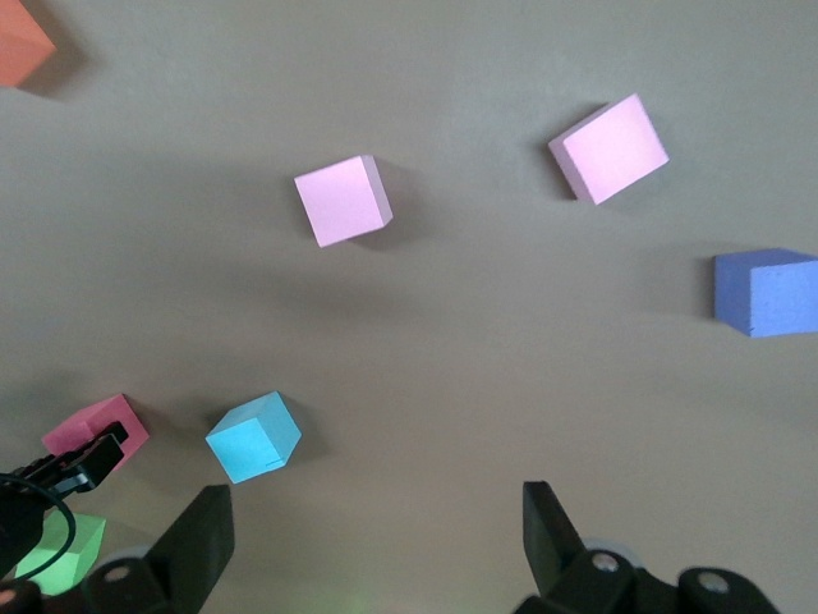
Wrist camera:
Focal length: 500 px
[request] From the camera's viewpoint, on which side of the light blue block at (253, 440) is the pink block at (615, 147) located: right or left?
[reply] right
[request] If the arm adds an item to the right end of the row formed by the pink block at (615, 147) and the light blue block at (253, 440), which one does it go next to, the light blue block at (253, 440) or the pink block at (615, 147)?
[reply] the pink block
